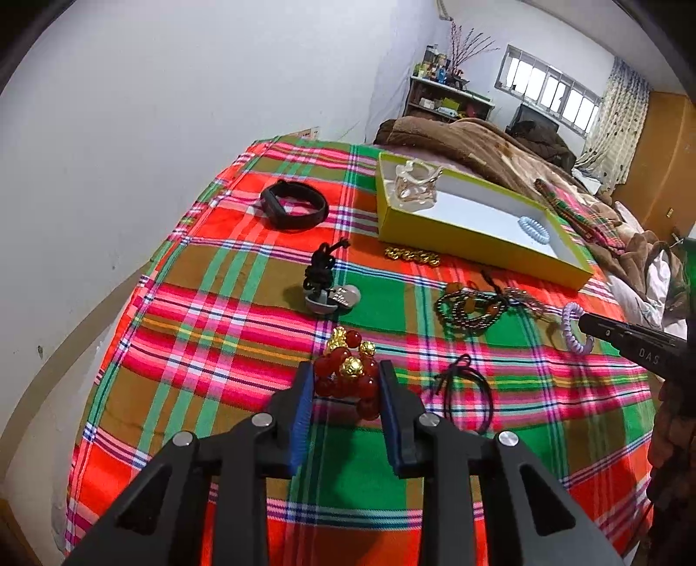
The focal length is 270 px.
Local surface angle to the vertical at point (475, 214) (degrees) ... 89
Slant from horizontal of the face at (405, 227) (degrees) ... 88
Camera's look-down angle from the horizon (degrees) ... 46
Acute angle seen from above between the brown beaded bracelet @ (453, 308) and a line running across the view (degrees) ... 9
